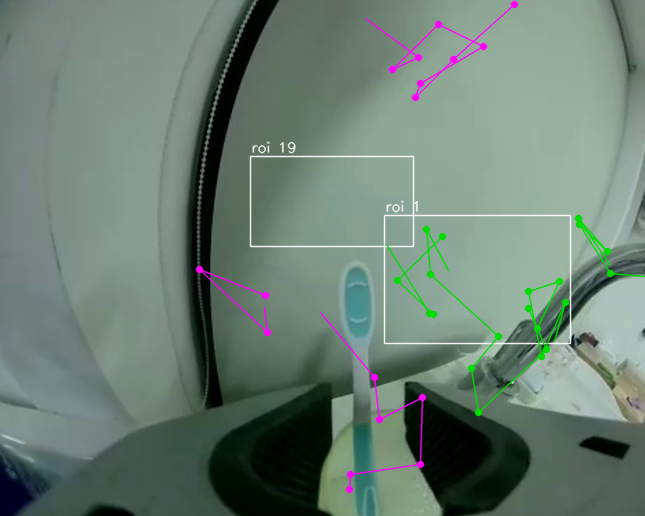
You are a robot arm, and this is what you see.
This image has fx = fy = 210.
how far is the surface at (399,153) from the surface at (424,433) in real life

17.9 cm.

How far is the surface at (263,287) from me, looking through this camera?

16.5 cm.

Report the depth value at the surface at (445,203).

17.0 cm.

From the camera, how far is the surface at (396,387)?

18.4 cm.

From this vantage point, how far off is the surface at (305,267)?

16.6 cm.

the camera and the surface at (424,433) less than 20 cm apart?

Yep.

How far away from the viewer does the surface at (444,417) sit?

5.2 cm.

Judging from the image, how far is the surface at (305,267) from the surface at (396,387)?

15.6 cm.

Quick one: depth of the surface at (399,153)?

14.8 cm.

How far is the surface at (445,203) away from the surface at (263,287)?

17.4 cm.

